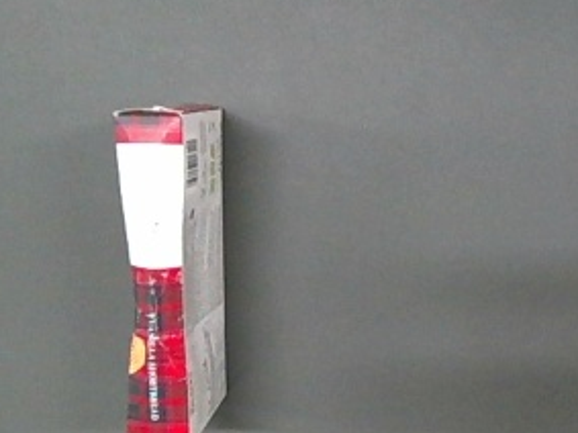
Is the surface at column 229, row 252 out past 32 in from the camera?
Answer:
no
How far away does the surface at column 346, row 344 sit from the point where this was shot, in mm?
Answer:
Its depth is about 547 mm.
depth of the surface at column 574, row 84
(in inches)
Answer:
Depth: 19.6 in.
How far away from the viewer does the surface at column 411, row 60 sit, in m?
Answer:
It's 0.512 m away.
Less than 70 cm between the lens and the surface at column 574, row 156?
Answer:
yes
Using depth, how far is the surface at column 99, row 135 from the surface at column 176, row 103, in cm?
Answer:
Around 5.8 cm, point to point.
